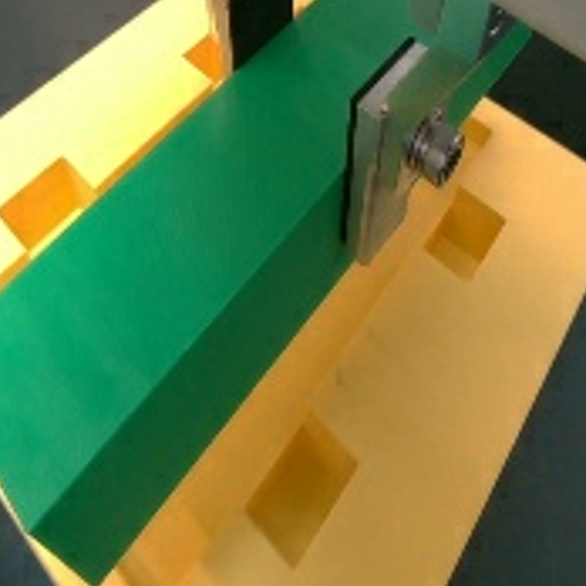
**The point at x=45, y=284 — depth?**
104 millimeters.

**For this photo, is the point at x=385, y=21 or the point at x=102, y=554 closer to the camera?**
That's the point at x=102, y=554.

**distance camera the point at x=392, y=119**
Somewhere near 104 millimeters.

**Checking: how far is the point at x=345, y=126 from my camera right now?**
I'd estimate 124 millimeters.

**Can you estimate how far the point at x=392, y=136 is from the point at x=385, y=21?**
Approximately 46 millimeters.

